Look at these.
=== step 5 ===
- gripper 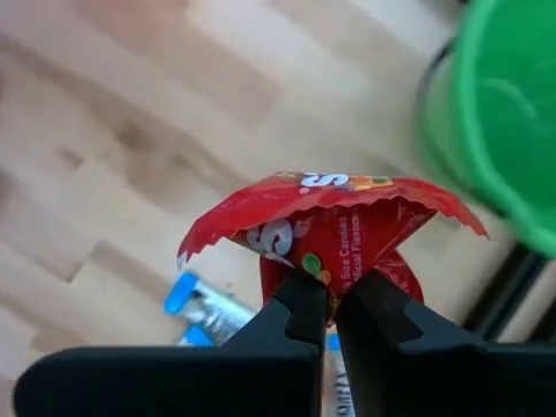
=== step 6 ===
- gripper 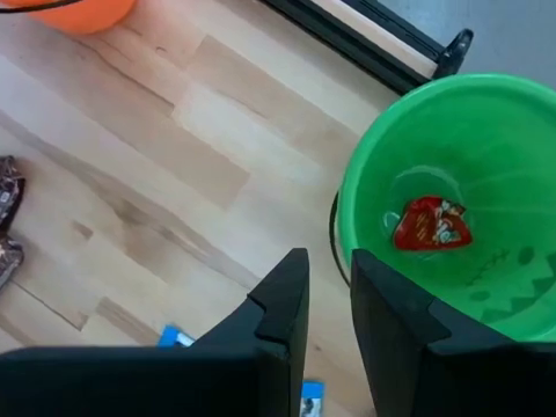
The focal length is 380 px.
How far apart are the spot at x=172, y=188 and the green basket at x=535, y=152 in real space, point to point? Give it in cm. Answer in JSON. {"answer_cm": 30.3}
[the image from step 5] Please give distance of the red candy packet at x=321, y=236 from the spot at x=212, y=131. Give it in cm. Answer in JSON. {"answer_cm": 22.5}
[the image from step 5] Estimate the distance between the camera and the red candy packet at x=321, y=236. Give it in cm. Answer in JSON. {"answer_cm": 9.1}
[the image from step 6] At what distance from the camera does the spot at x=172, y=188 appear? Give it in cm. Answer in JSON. {"answer_cm": 36.7}
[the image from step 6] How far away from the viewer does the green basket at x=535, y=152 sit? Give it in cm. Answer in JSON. {"answer_cm": 24.5}
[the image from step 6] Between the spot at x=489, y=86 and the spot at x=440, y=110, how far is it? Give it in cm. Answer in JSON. {"answer_cm": 3.5}
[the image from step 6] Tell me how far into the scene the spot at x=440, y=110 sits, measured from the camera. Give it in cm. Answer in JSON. {"answer_cm": 24.1}
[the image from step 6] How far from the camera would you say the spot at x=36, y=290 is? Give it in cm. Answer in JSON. {"answer_cm": 38.0}
